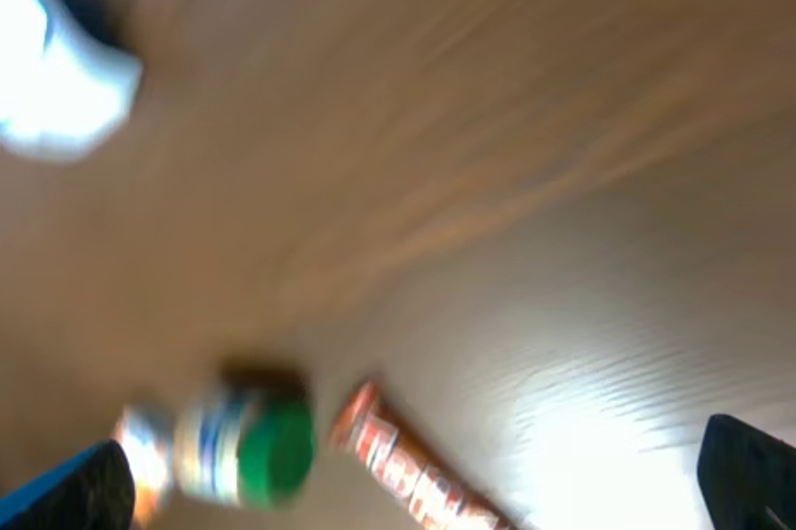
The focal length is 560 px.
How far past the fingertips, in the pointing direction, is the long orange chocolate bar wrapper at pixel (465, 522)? About 20.3 cm along the axis.
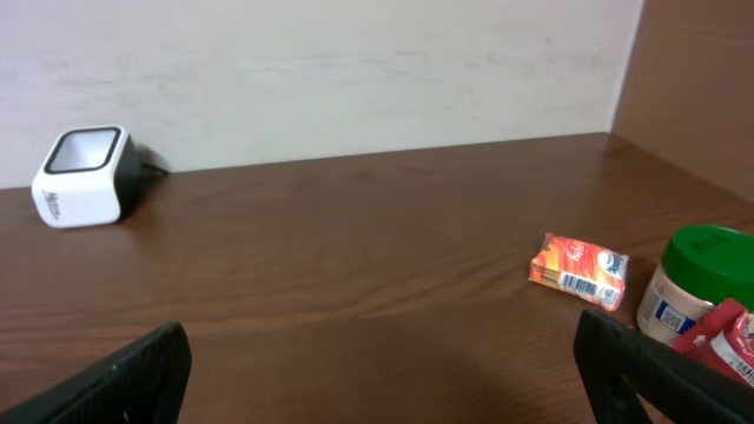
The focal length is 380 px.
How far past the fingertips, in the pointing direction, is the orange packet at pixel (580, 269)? About 21.1 cm along the axis.
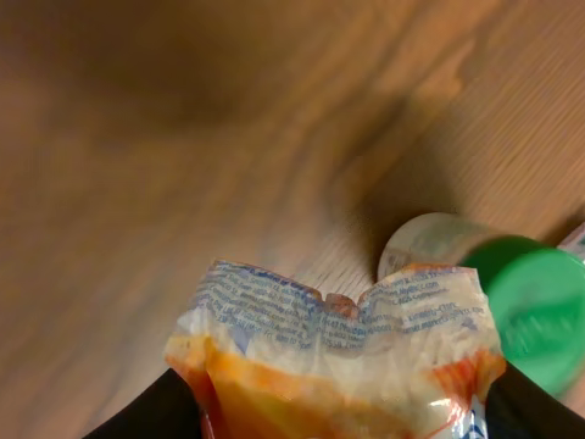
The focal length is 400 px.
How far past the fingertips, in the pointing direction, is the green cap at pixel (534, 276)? About 5.9 cm along the axis.
